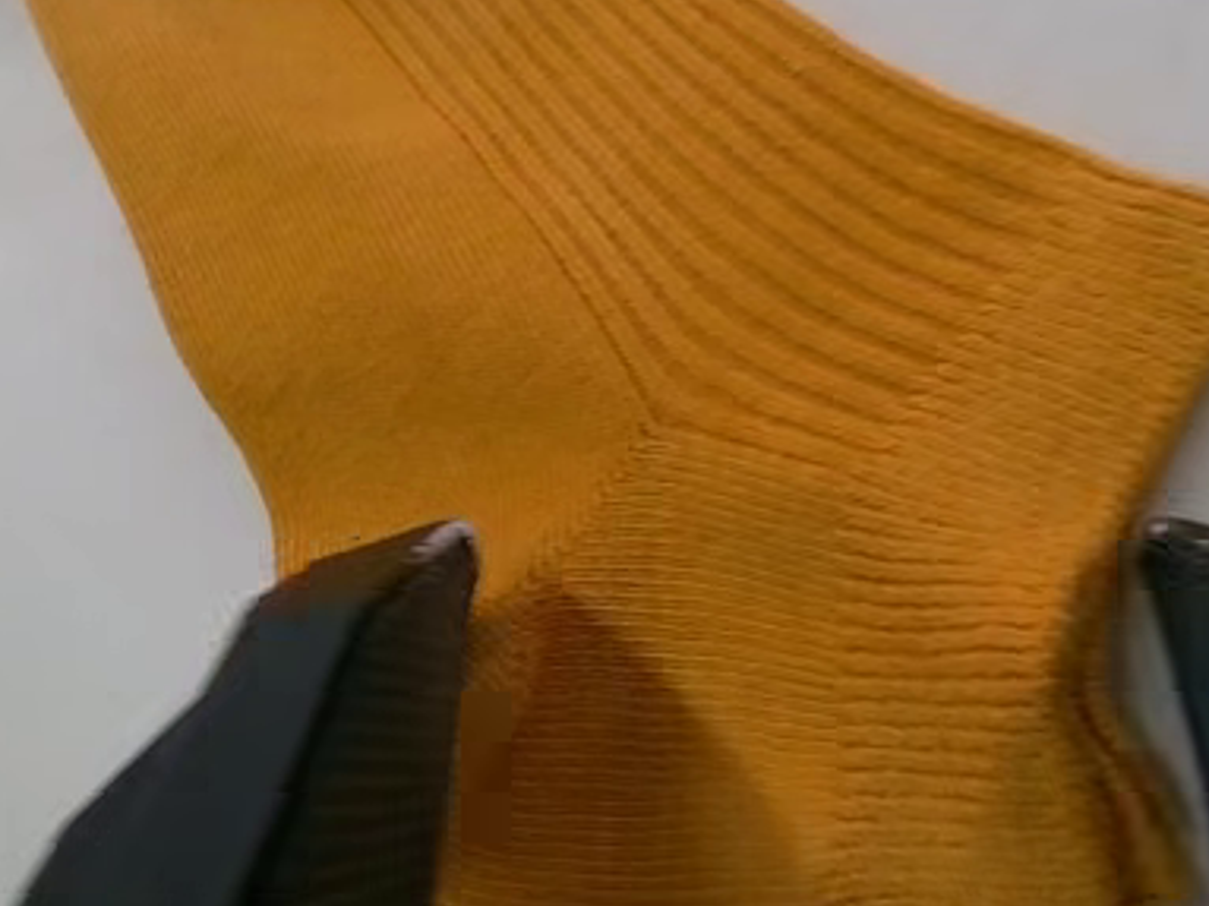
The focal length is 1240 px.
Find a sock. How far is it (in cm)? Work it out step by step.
Pixel: (793, 367)
Edge pixels: (264, 494), (1127, 171)
Size in pixels = sqrt((1127 - 264)**2 + (494 - 171)**2) = 921 px
True size ~ 9.1 cm
Distance = focal length * true size / size in pixels = 1240 * 9.1 / 921 = 12.3 cm
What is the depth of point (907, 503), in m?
0.104
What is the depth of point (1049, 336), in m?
0.106
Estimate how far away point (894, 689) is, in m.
0.098
